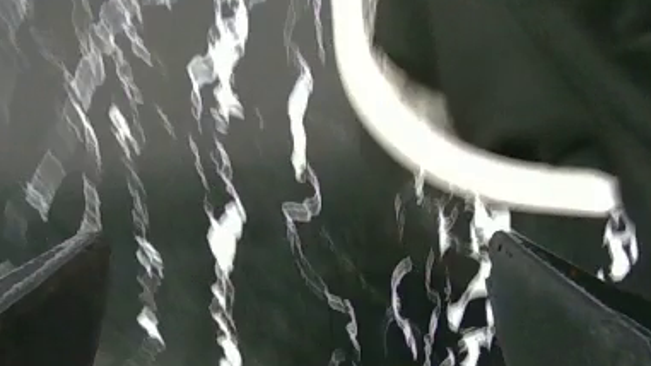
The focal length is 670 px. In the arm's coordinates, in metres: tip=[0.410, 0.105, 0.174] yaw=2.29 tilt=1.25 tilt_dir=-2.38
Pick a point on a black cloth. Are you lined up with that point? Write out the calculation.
Black cloth: pixel (619, 0)
Going straight down, the gripper lands at: (349, 337)
Gap right in the picture ≈ 0.091 m
Gap up in the picture ≈ 0.078 m
Picture right, in the arm's axes = (cos(yaw), sin(yaw)) = (cos(2.29), sin(2.29)) = (-0.659, 0.752)
Picture up, in the arm's axes = (-sin(yaw), cos(yaw)) = (-0.752, -0.659)
Move = gap right × picture right + gap up × picture up = 0.091 × (-0.659, 0.752) + 0.078 × (-0.752, -0.659) = (-0.119, 0.017) m
Target = tip + move = (0.410, 0.105) + (-0.119, 0.017) = (0.291, 0.122) m
Length of the move = √((-0.119)² + 0.017²) = 0.120 m
Lined up (within 0.02 m)? 0.120 ≥ 0.02, so no
